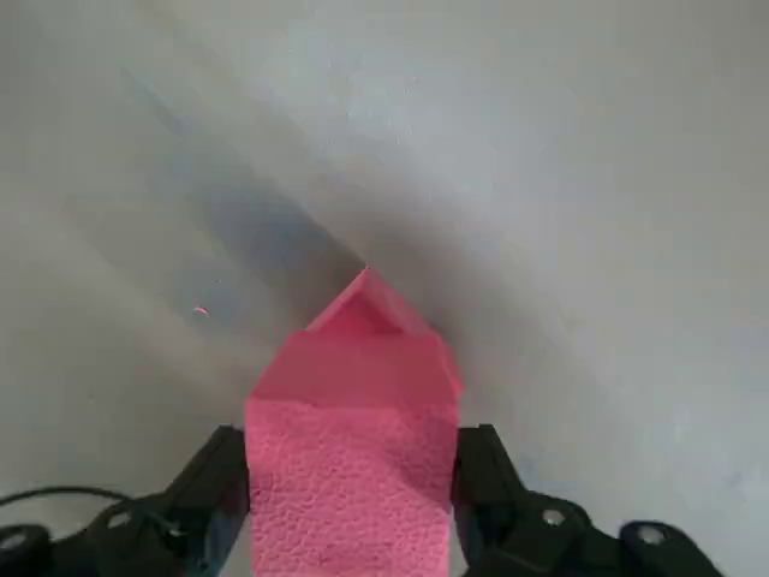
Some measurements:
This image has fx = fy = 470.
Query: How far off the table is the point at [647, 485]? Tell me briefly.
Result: It's 0.000 m up.
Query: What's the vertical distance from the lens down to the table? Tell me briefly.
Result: The camera is at 0.237 m.
